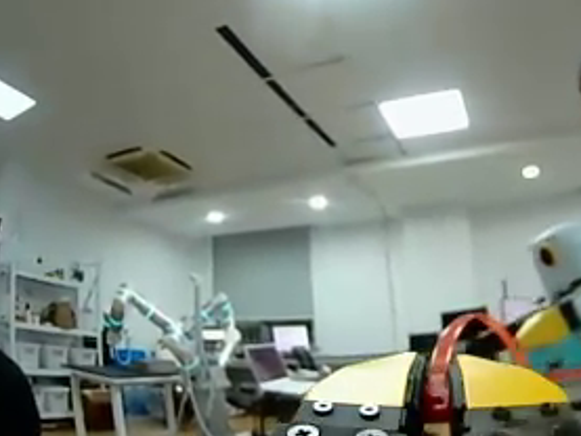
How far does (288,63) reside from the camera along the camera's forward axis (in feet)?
8.62

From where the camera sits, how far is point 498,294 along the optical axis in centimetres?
428.4

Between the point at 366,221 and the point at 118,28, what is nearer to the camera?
the point at 118,28

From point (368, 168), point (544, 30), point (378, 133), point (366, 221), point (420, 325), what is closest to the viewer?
point (544, 30)

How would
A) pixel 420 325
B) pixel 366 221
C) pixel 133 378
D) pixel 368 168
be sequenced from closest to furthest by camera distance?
pixel 133 378 → pixel 368 168 → pixel 420 325 → pixel 366 221

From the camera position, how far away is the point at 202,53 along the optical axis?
2543 mm

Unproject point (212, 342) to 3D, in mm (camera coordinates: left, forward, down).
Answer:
(713, 3702, 1053)

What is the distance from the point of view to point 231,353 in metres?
3.19

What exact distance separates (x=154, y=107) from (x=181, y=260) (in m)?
3.06

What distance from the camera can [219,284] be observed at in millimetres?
5999

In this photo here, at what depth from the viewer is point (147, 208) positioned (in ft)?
16.82

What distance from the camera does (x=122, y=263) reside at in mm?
5092

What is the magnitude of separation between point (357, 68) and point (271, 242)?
339.7 cm

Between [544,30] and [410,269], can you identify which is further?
[410,269]

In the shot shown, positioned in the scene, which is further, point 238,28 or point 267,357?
point 267,357

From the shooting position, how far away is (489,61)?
8.054 ft

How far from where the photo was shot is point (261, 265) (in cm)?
574.5

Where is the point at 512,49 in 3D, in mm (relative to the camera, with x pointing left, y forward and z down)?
(-1309, 2308, -1033)

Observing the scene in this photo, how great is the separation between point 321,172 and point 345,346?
2.16 meters

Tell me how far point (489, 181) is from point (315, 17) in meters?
2.83

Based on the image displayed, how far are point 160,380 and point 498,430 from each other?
308.8 centimetres

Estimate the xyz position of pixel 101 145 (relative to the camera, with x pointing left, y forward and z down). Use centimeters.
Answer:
(176.3, 377.4, -57.6)

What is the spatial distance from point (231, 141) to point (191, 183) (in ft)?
3.62
